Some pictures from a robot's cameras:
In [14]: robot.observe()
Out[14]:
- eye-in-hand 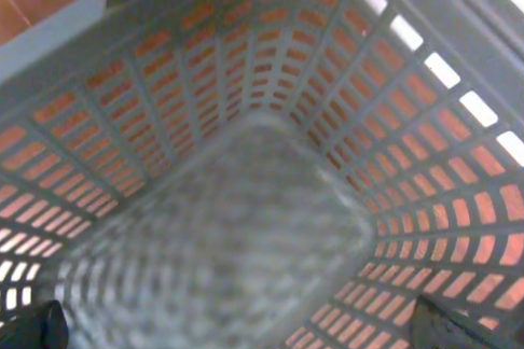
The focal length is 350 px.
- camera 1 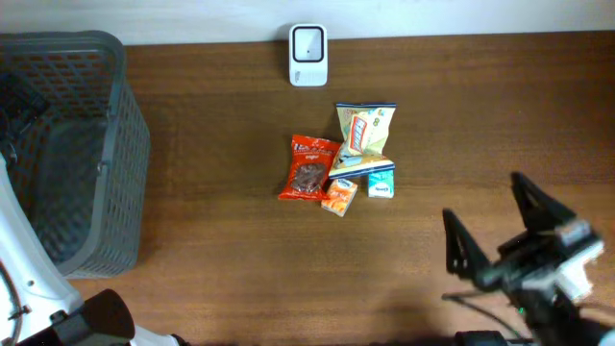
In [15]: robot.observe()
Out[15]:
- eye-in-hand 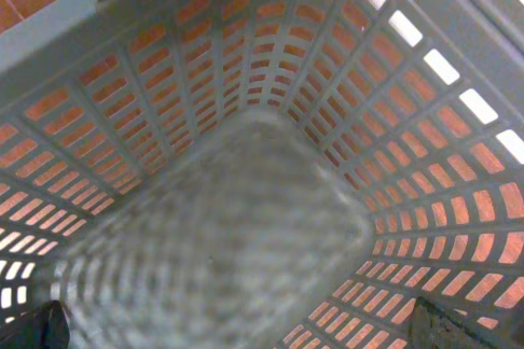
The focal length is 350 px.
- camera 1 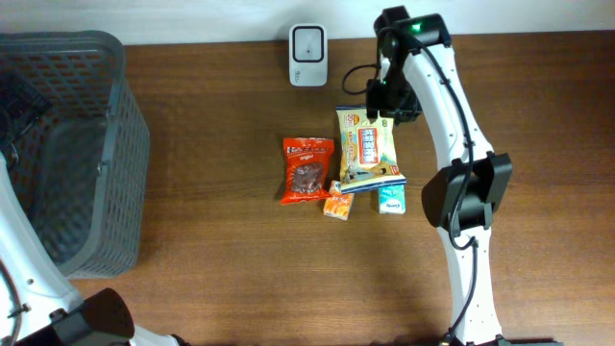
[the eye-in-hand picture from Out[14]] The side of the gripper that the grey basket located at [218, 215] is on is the left.
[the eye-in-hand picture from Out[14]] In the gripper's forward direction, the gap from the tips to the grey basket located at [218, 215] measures 29cm.
